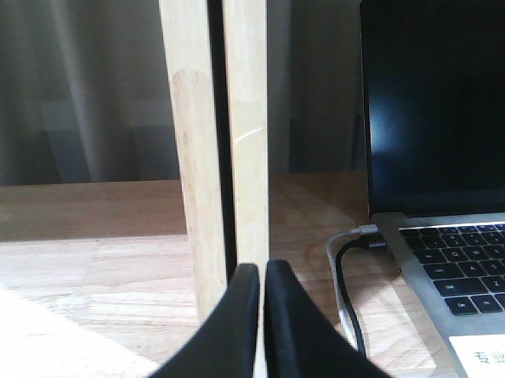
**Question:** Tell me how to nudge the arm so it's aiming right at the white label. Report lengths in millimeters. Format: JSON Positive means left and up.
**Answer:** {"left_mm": -155, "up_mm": -132}

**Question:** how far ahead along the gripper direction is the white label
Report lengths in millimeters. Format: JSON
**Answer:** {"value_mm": 104}

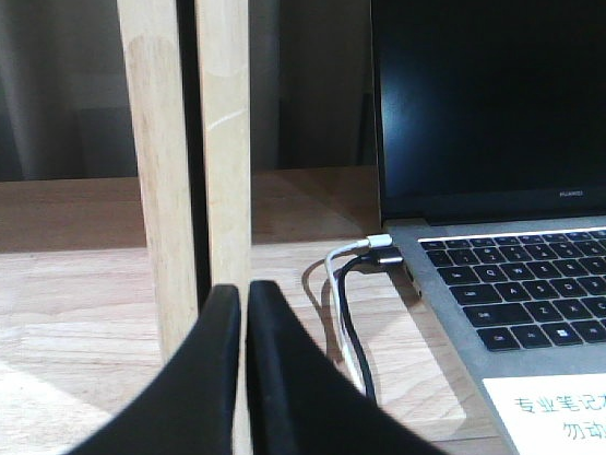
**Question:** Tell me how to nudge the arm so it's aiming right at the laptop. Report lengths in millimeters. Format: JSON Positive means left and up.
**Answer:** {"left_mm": -194, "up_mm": 28}

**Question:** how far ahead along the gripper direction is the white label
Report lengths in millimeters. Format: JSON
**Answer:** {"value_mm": 105}

